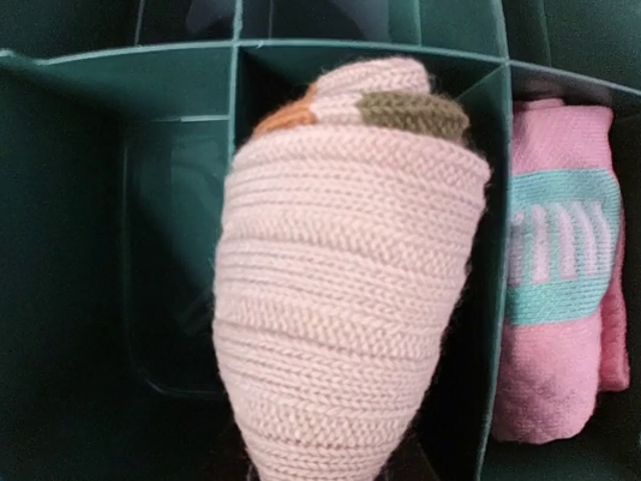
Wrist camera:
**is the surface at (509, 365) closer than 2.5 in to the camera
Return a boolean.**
false

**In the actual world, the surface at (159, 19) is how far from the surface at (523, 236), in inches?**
5.9 in

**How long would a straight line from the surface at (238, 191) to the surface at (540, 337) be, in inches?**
2.9 in

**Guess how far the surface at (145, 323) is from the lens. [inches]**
6.0 in

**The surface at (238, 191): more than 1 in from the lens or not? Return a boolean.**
true

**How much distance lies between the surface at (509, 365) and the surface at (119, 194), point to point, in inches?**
5.5 in

